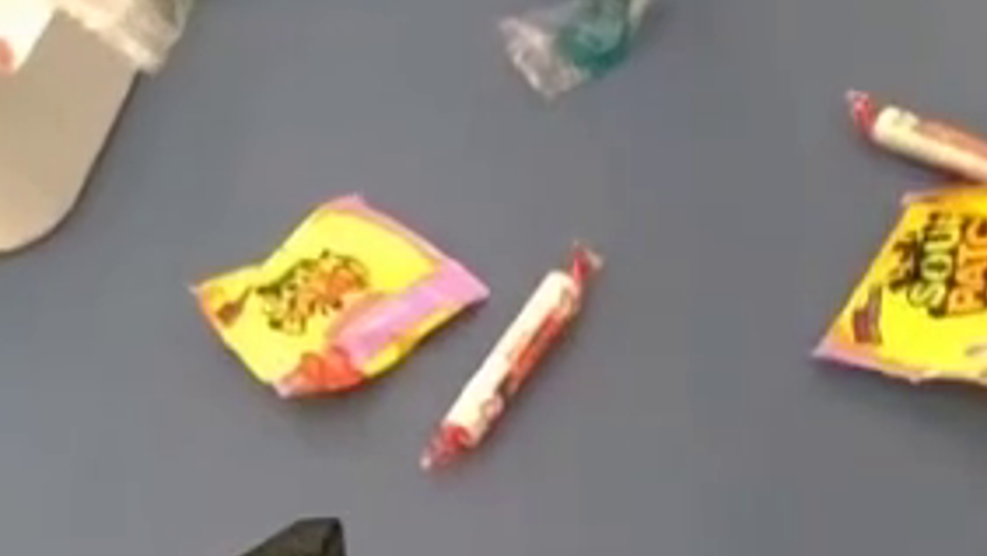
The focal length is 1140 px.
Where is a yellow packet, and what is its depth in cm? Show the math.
Pixel: (320, 312)
Edge pixels: (243, 358), (426, 241)
Apparent size = √((426 − 243)² + (358 − 241)²) = 217 px
True size ≈ 7.2 cm
Depth = focal length × true size ÷ apparent size = 1140 × 7.2 ÷ 217 = 37.8 cm
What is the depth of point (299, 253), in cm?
39.5
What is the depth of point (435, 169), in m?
0.42
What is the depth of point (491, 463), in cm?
32.9
